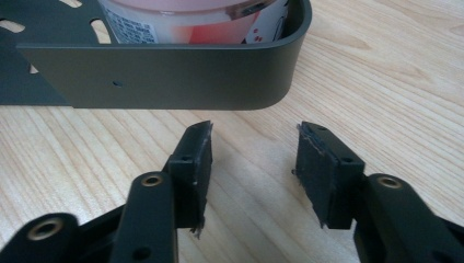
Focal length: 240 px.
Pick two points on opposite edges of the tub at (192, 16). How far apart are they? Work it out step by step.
Real span: about 7.6 cm
Opposite edges: (108, 21), (282, 21)
Apparent span = 282 - 108 = 174 px
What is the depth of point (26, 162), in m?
0.11
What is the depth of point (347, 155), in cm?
6.9
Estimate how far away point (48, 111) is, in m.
0.13
